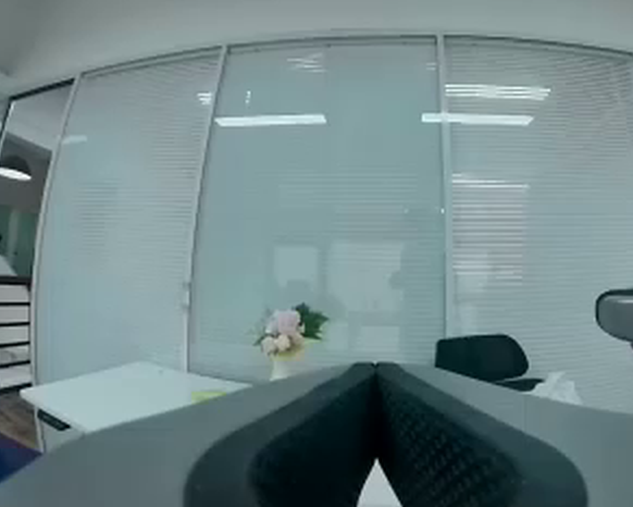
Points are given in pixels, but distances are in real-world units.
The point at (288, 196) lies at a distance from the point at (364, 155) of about 0.4 m.
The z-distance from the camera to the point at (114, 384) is 1.2 m.
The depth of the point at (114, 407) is 1.0 m.
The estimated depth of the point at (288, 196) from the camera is 1.4 m.
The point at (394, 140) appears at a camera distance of 1.3 m.
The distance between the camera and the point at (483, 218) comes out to 1.2 m.
